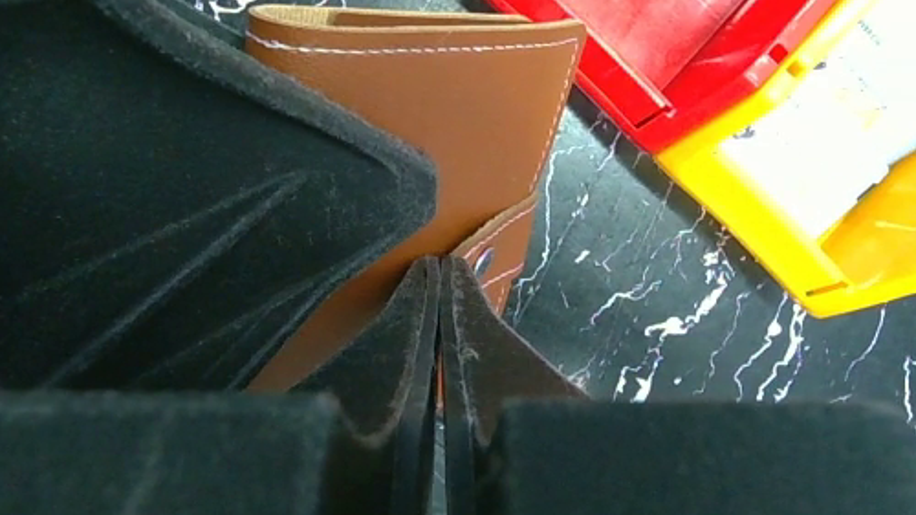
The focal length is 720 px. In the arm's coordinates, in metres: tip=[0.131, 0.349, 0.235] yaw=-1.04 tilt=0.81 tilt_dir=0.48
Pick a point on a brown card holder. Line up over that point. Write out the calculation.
Brown card holder: at (469, 88)
Where the gripper would land: (421, 199)
Gap right in the image ≈ 0.005 m
Gap up in the image ≈ 0.038 m
Image right, in the arm's axes = (cos(yaw), sin(yaw)) = (cos(-1.04), sin(-1.04)) = (0.506, -0.862)
Image up, in the arm's axes = (-sin(yaw), cos(yaw)) = (0.862, 0.506)
Move = gap right * image right + gap up * image up = 0.005 * (0.506, -0.862) + 0.038 * (0.862, 0.506) = (0.035, 0.015) m
Target = tip + move = (0.131, 0.349) + (0.035, 0.015) = (0.166, 0.364) m
Distance to move = sqrt(0.035^2 + 0.015^2) = 0.038 m
Lined up before moving (within 0.02 m)? 0.038 >= 0.02, so no
